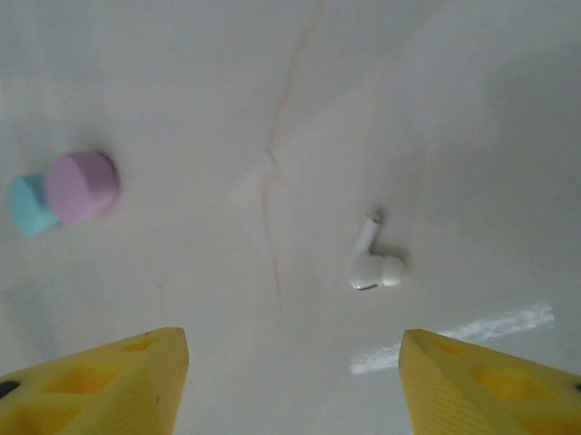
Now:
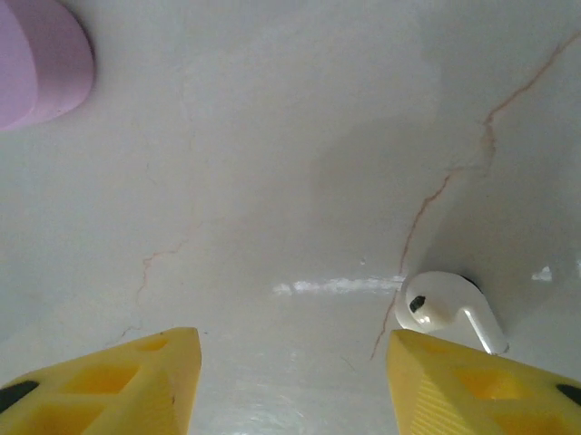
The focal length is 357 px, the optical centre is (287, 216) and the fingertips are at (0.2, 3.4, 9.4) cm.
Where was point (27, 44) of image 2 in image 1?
[82, 174]
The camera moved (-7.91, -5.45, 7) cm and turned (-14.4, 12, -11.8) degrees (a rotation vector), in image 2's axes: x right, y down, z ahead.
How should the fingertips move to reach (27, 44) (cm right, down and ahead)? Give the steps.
In image 1: (82, 174)
Lens distortion: small
Without the rotation = (82, 174) rotated by (14.4, -12, 11.8) degrees = (-31, 0)
Shift in x = -31 - 27 = -58 px
Pixels from centre = -31 - 287 = -318 px
Depth = (focal length * move right - pixels from centre * move ahead) / shift = (357 * (-7.91) - (-318) * 7) / (-58) = (-2823.87 - (-2226)) / (-58) = -597.87 / (-58) = 10.3 cm
Right of the camera = (x - centre x) * depth / focal length = (27 - 287) * 10.3 / 357 = -7.5 cm
Down from the camera = (y - centre y) * depth / focal length = (44 - 216) * 10.3 / 357 = -5.0 cm
Offset = (right, down, depth) - fingertips = (-7.5, -5.0, 10.3) - (0.2, 3.4, 9.4) = (-7.7, -8.4, 0.9) cm
Between the fingers? no
